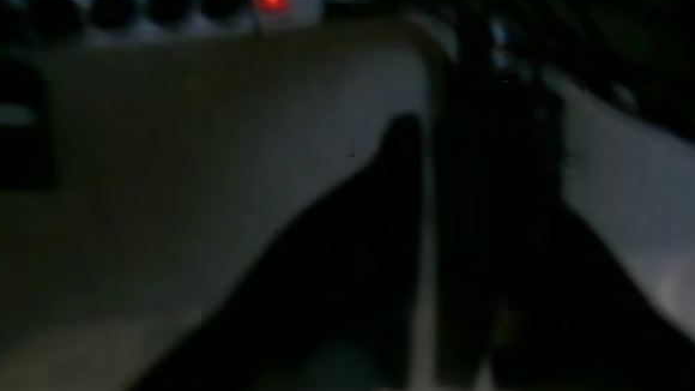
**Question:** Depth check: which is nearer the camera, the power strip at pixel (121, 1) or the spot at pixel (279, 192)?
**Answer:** the power strip at pixel (121, 1)

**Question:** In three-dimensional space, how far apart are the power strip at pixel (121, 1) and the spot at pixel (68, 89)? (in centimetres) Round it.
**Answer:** 11 cm

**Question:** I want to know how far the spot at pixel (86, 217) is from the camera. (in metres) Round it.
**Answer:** 0.67 m

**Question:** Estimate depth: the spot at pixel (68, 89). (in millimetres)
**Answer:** 622 mm

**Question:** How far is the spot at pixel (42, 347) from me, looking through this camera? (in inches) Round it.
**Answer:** 28 in

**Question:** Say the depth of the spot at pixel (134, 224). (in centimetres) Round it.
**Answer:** 68 cm

